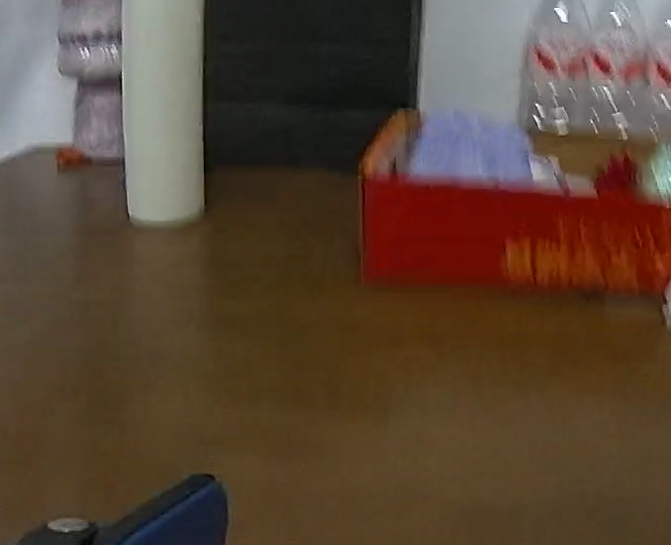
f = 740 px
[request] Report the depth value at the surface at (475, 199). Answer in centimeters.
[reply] 42.3 cm
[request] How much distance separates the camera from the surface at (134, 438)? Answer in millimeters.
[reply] 301 mm
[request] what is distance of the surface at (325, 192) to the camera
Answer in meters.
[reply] 0.643 m
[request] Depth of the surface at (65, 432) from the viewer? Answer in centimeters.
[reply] 30.4 cm
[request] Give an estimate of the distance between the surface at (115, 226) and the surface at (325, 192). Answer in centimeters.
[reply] 18.6 cm
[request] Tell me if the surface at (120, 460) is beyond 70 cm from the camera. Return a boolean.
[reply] False
